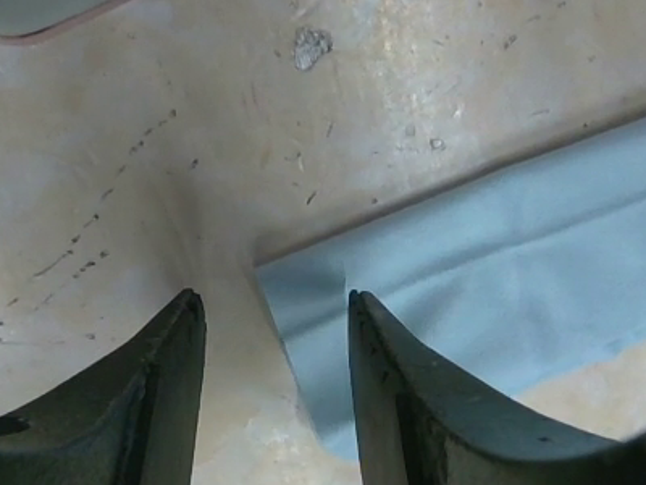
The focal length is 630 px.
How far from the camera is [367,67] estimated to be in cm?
14.2

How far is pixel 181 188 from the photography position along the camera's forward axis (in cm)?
14.0

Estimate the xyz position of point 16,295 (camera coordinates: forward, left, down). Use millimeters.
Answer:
(139, 70, 12)

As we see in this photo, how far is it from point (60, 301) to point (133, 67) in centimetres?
5.6

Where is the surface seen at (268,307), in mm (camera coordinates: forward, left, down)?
(157, 14, 16)

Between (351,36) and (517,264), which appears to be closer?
(351,36)

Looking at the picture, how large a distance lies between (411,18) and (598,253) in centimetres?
8.4

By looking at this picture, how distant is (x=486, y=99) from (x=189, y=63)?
7.1 cm

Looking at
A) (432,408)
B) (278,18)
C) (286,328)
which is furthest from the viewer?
(286,328)

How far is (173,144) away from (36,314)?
0.168 feet

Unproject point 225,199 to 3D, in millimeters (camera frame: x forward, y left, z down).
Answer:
(144, 23, -10)

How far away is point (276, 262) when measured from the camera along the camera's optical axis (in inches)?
5.98

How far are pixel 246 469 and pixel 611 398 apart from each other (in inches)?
4.43

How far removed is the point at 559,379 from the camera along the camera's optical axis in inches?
7.51

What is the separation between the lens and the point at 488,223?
0.535 ft

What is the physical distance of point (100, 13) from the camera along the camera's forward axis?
12.1 cm

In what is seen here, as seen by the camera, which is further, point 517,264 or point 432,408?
point 517,264

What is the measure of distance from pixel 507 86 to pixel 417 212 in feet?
0.120

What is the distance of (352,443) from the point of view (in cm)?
17.9

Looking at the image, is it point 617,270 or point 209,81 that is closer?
point 209,81

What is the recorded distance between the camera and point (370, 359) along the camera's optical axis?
0.380 feet

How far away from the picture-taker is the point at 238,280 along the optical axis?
152 millimetres

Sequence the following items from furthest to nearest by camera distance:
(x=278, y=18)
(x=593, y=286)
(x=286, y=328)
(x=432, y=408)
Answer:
(x=593, y=286)
(x=286, y=328)
(x=278, y=18)
(x=432, y=408)
